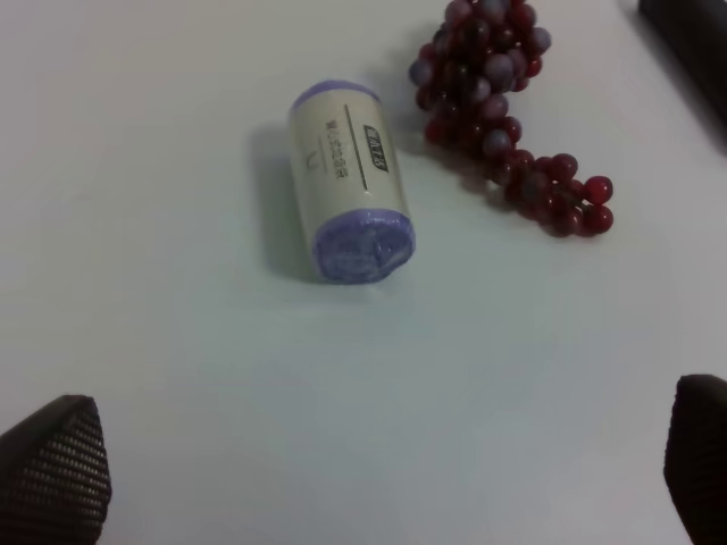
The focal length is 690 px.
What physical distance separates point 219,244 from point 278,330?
7.1 cm

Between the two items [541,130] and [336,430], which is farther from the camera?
[541,130]

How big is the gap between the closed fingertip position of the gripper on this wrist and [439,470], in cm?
25.8

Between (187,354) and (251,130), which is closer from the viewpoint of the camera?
(187,354)

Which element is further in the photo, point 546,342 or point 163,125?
point 163,125

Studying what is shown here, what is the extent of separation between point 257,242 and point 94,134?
5.54 inches

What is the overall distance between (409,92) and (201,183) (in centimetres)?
16.9

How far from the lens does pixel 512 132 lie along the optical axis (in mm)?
450

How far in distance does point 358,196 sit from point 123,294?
15.0cm

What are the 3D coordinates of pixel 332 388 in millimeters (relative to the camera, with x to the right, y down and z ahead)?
(-19, 64, 385)

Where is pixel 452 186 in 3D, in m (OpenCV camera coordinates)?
(0.058, -0.059, 0.469)

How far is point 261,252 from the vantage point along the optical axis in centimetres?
42.9

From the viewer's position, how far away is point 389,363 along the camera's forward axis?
0.40 meters

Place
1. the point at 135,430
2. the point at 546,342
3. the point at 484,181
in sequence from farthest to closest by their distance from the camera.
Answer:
the point at 484,181, the point at 546,342, the point at 135,430

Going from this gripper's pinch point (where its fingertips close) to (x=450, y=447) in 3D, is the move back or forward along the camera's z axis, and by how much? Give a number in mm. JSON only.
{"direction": "forward", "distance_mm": 252}

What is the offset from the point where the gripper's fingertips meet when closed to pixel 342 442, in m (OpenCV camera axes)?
(-0.017, 0.062, 0.249)

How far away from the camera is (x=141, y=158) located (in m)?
0.46

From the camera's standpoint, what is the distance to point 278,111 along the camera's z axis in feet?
1.62

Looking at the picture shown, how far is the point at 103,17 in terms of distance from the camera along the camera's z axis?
20.98 inches

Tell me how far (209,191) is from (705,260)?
32.4 centimetres

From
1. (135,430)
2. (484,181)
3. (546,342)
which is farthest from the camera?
(484,181)

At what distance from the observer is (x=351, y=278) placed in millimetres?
415

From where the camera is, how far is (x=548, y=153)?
1.614 ft

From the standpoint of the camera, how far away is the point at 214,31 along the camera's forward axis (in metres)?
0.53

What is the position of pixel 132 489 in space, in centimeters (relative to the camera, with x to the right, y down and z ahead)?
(-11.7, 10.8, 34.9)

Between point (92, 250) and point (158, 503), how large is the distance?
16.1 cm

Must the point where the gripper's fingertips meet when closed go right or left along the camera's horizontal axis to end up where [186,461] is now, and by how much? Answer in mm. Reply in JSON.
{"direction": "left", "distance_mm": 96}
